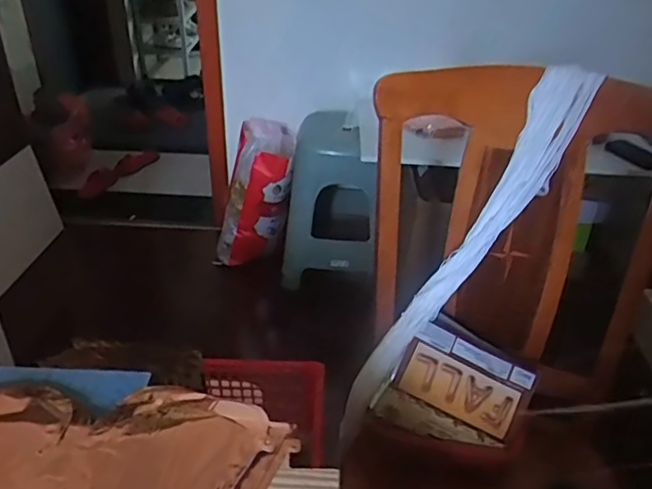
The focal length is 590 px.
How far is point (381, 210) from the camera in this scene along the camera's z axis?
37.61 inches

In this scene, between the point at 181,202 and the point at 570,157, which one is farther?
the point at 181,202

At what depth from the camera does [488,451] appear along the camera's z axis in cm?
89.8

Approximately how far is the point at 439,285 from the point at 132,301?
5.698 ft

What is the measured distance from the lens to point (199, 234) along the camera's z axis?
242.0 cm

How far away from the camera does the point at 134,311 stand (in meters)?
2.403

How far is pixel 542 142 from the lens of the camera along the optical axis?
3.049 ft

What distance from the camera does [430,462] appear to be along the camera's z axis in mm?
910

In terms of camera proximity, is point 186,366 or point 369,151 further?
point 369,151

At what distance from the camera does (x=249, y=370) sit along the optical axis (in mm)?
1001

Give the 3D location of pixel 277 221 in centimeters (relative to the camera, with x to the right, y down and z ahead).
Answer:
(-17.4, -8.2, 213.2)

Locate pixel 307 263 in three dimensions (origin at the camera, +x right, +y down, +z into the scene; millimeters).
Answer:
(-68, 68, 2162)

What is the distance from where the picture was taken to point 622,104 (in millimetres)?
953

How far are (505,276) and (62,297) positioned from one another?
1.849 metres

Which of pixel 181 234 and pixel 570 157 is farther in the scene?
pixel 181 234

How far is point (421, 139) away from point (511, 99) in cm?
110.9

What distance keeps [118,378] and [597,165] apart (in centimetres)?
189.7

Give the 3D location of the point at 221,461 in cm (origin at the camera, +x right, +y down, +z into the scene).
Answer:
(-9.0, 18.6, 50.6)

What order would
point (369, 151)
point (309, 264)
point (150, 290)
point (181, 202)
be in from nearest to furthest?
1. point (369, 151)
2. point (309, 264)
3. point (150, 290)
4. point (181, 202)

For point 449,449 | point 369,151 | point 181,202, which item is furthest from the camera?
point 181,202

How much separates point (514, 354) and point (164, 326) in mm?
1763

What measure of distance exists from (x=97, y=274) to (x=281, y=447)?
6.503 ft

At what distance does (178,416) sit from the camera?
0.557 metres
